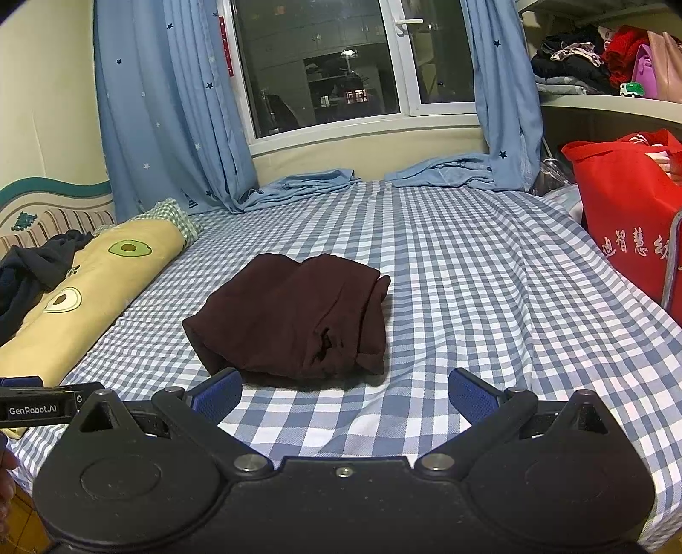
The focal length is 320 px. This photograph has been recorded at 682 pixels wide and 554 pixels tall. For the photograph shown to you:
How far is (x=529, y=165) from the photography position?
39.85 inches

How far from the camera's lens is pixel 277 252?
2.829 feet

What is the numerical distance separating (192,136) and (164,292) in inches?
37.16

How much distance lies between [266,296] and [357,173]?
1.118 meters

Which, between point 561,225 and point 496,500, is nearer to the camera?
point 496,500

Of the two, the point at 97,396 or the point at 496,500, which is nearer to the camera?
the point at 496,500

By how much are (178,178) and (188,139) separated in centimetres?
25.2

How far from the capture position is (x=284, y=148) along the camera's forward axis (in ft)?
4.722

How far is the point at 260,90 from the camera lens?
1.415 meters

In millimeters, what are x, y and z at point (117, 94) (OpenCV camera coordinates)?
(-1287, -1139, 1192)

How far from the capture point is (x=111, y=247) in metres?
0.801

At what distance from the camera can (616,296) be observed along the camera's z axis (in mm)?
422

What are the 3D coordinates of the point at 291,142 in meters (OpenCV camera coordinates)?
(-0.259, -0.745, 1.426)

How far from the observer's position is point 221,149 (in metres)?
1.270

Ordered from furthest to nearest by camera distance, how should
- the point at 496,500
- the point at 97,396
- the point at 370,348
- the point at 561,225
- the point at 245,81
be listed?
the point at 245,81
the point at 561,225
the point at 370,348
the point at 97,396
the point at 496,500

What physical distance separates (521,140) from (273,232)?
1.026m

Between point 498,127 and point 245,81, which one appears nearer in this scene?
point 498,127

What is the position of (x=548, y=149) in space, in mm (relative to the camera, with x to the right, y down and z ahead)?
(842, -599, 1016)

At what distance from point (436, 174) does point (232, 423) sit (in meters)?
1.262

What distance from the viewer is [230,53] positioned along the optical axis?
120.6 centimetres

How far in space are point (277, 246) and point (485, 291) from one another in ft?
1.933

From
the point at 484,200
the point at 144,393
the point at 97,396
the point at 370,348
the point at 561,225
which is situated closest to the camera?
the point at 97,396

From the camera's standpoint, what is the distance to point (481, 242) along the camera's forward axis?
714 mm
